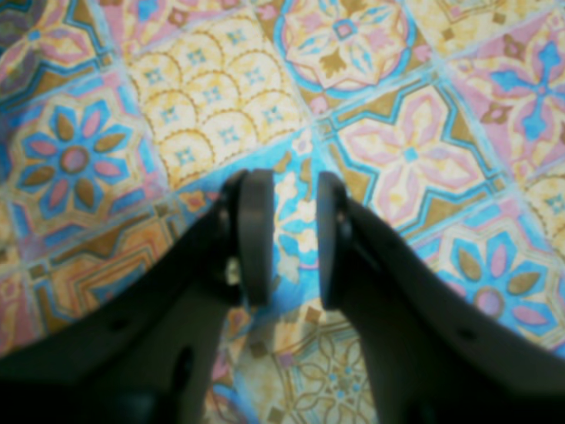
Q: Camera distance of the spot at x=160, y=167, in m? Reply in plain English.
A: The camera sees the spot at x=160, y=167 at a depth of 0.188m.
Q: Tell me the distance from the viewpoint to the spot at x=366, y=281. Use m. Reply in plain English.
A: In camera coordinates, the spot at x=366, y=281 has a depth of 0.080m.
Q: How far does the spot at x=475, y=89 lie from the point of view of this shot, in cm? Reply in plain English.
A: The depth of the spot at x=475, y=89 is 18.9cm.
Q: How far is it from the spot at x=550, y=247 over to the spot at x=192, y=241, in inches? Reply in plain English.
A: The spot at x=550, y=247 and the spot at x=192, y=241 sit about 7.5in from each other.
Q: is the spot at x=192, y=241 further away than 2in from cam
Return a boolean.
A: True
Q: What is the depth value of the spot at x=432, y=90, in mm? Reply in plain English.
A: From the viewpoint of this photo, the spot at x=432, y=90 is 190mm away.
